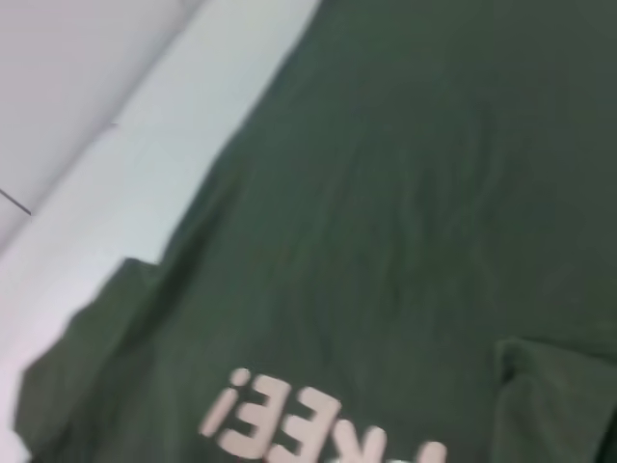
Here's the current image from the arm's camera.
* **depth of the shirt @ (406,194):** 17.9 inches
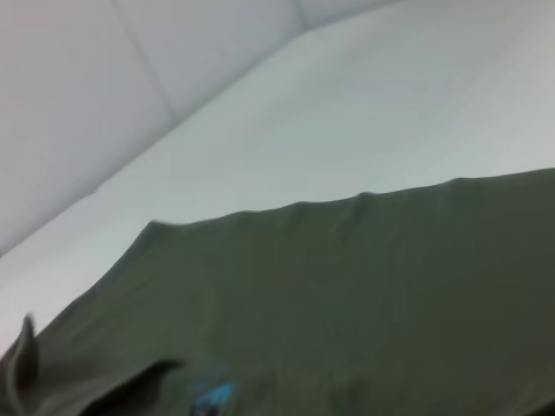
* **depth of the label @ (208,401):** 17.4 inches
